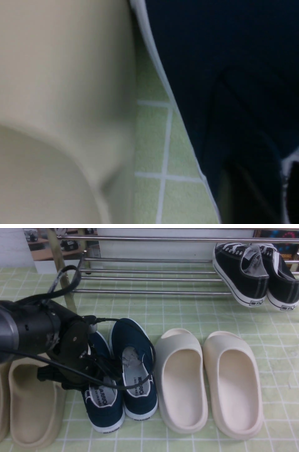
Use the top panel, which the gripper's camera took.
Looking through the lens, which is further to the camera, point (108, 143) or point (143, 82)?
point (143, 82)

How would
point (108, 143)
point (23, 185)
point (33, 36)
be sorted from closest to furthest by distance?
point (33, 36), point (108, 143), point (23, 185)

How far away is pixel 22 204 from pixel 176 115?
8.8 cm

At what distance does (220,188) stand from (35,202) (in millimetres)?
88

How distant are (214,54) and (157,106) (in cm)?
4.8

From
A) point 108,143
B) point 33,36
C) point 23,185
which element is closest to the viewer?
point 33,36

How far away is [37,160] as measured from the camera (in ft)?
0.447

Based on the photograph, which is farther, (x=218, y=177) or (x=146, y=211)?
(x=146, y=211)

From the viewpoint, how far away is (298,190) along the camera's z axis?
0.103m

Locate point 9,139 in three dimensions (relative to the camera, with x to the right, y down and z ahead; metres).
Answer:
(-0.067, 0.013, 0.137)

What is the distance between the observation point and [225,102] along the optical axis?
0.113 metres

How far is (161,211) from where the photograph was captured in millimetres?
156

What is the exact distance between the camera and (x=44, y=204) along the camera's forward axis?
138mm

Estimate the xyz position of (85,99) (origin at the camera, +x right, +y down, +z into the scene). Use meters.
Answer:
(-0.021, -0.004, 0.095)

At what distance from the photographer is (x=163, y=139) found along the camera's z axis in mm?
153

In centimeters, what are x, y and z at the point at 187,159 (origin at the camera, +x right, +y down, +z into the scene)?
(2.1, 2.6, 15.4)

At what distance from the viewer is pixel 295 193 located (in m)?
0.105

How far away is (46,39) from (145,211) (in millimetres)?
107

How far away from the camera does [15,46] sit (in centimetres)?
8.3

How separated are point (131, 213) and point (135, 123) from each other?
0.049m

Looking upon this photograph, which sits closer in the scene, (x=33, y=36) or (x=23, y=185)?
(x=33, y=36)

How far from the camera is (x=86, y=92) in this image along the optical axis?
0.095 meters

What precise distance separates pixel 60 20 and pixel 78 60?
1.3 centimetres
